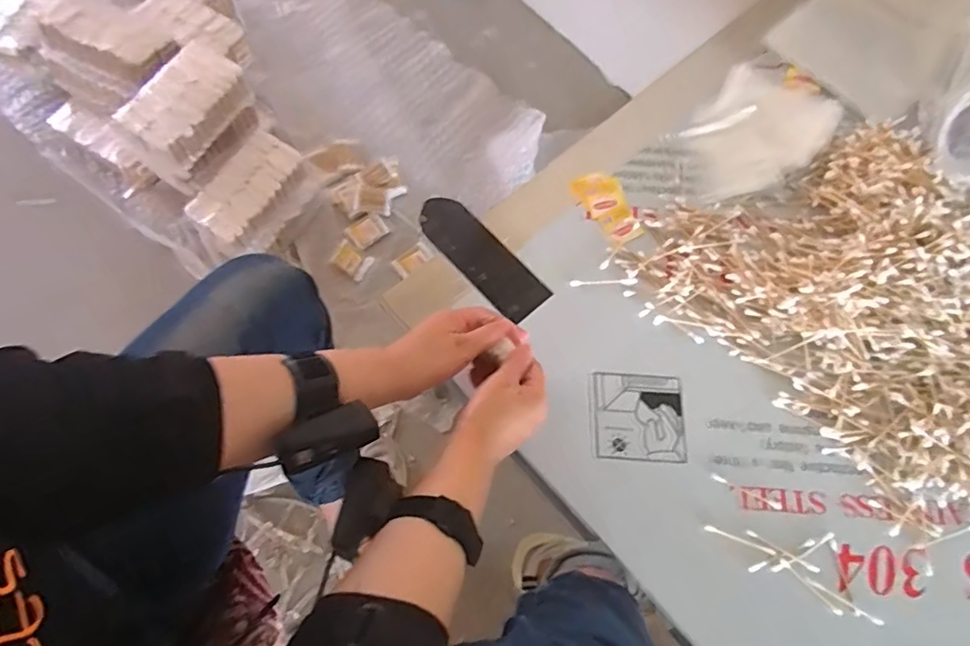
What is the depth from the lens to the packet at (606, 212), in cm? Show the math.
Opposite edges: (588, 174), (630, 240)
Physical size across the line of sight ≈ 9.3 cm
Size in pixels = √((630 - 588)² + (240 - 174)²) = 78 px
Focal length ≈ 570 px
Depth = focal length × physical size / size in pixels = 570 × 9.3 / 78 = 68.0 cm
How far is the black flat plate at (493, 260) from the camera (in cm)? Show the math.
Opposite edges: (424, 201), (534, 311)
Physical size across the line of sight ≈ 17.7 cm
Size in pixels = √((534 - 424)² + (311 - 201)²) = 156 px
Depth = focal length × physical size / size in pixels = 570 × 17.7 / 156 = 64.7 cm
